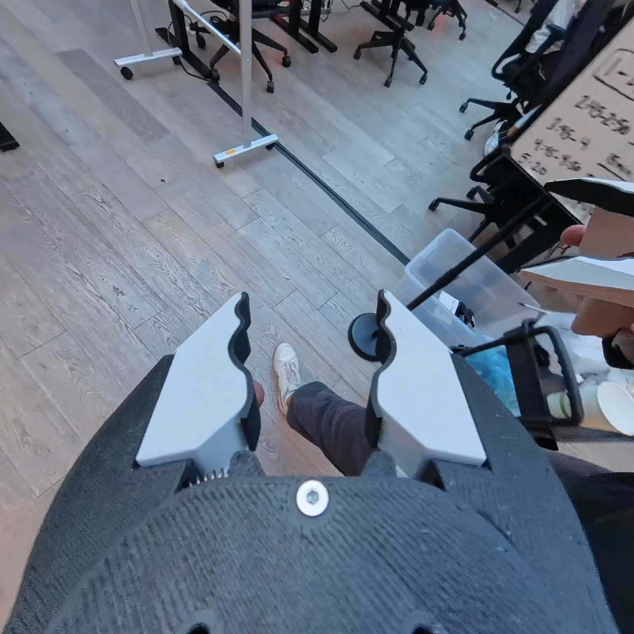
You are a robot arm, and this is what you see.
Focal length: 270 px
1. How much more distant from the viewpoint is the surface at (418, 91) than the surface at (492, 206), in feet? Return JSON.
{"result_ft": 2.6}
2. Quick one: the surface at (577, 633) nearer the lens than the surface at (449, 145)? Return JSON.
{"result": true}
3. What is the depth value of the surface at (69, 197), in feet? Return JSON.
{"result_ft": 4.2}
4. Depth of the surface at (183, 361) from the viewer, in feet? Return JSON.
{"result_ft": 0.3}
5. Report the depth value at the surface at (333, 221). [feet] Return JSON.
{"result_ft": 5.2}
6. Could you tell me how far apart the surface at (69, 197) and the surface at (183, 361) really are, in feet? Return JSON.
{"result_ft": 5.7}
7. Determine the distance from the surface at (492, 206) to the surface at (449, 145). [feet] Return JSON.
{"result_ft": 3.0}
8. Please determine how far apart the surface at (333, 221) and the surface at (418, 91) are. [feet] Return JSON.
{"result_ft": 6.2}
